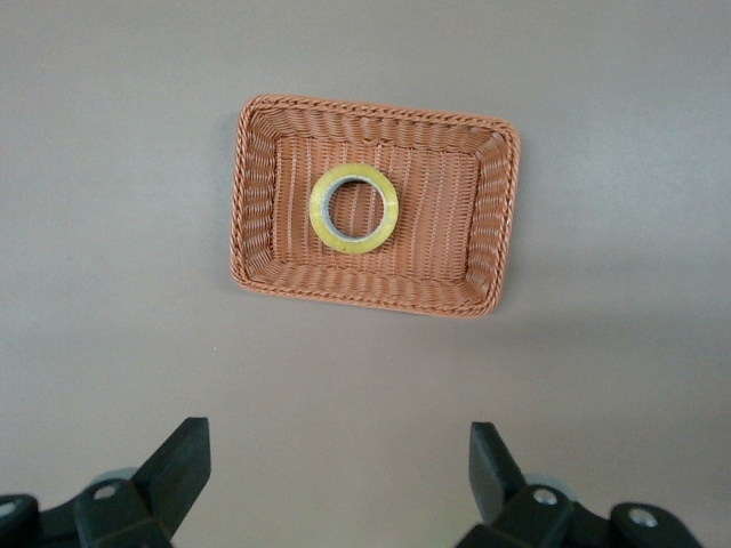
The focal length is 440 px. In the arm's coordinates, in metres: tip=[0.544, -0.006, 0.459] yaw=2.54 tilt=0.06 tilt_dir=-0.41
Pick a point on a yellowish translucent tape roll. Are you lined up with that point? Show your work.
Yellowish translucent tape roll: at (344, 174)
Going straight down, the gripper lands at: (379, 295)
Gap right in the picture ~ -0.041 m
Gap up in the picture ~ 0.153 m
Picture right, in the arm's axes = (cos(yaw), sin(yaw)) = (cos(2.54), sin(2.54)) = (-0.824, 0.566)
Picture up, in the arm's axes = (-sin(yaw), cos(yaw)) = (-0.566, -0.824)
Move = gap right * picture right + gap up * picture up = -0.041 * (-0.824, 0.566) + 0.153 * (-0.566, -0.824) = (-0.053, -0.149) m
Target = tip + move = (0.544, -0.006) + (-0.053, -0.149) = (0.491, -0.155) m
Length of the move = sqrt((-0.053)**2 + (-0.149)**2) = 0.158 m
Lined up (within 0.02 m)? 0.158 >= 0.02, so no
